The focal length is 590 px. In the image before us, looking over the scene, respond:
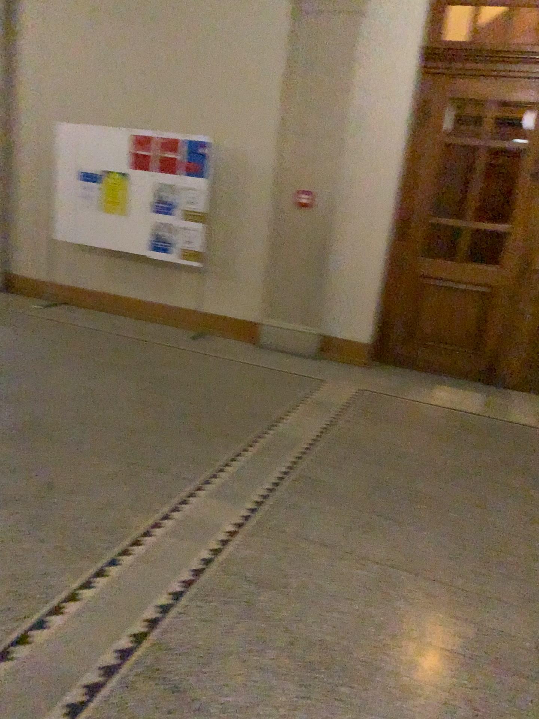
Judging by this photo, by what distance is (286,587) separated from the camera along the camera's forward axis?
2.30 metres

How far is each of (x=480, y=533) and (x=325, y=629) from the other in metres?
1.17

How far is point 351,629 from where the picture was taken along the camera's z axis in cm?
210

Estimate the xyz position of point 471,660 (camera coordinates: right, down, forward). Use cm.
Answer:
(69, 105, 203)

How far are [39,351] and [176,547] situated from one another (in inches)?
116

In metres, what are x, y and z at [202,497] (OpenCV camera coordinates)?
(-0.33, 0.72, 2.93)

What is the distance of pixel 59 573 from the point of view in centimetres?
222

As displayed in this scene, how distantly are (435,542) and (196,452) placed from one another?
1.39m

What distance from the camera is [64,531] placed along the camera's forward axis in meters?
2.49

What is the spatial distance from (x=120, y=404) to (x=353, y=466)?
1602mm

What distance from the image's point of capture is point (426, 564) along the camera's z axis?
8.43 feet

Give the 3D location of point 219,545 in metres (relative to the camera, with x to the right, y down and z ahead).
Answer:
(-0.21, 0.83, 2.55)

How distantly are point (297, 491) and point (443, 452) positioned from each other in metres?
1.25

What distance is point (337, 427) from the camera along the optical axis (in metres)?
4.05

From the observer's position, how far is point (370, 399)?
4.73 meters

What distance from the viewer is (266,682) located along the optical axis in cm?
183

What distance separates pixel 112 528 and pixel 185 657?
0.80 metres

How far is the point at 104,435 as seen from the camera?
347cm
